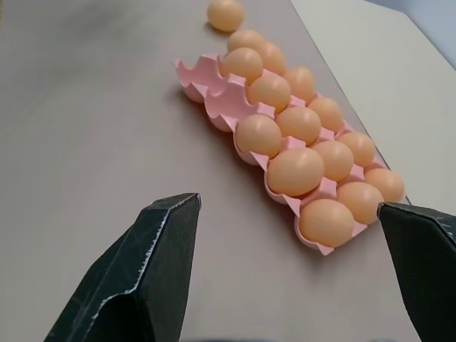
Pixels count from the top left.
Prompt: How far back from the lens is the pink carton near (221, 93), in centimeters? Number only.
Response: 32.3

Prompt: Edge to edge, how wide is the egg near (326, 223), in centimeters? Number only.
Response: 4.1

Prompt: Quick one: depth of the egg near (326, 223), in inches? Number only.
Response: 10.0

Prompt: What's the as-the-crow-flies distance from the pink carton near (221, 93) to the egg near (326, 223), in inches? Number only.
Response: 6.2

